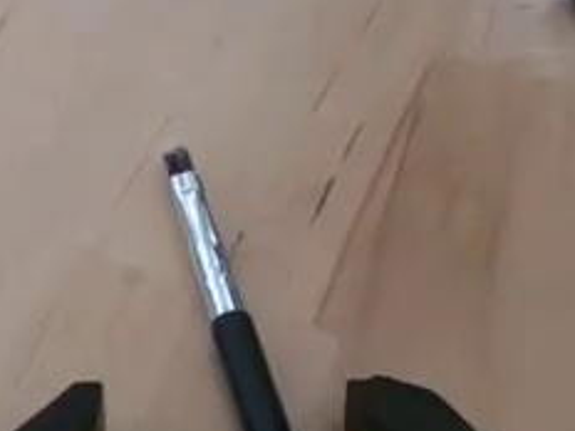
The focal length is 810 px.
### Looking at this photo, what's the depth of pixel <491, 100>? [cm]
About 16.6 cm.

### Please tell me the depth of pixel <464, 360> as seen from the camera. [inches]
About 5.1 in.

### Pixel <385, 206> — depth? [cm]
About 14.6 cm.

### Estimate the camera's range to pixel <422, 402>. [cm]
About 9.8 cm.

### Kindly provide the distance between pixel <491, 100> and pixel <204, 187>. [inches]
About 2.5 in.

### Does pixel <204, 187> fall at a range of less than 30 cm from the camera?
Yes.

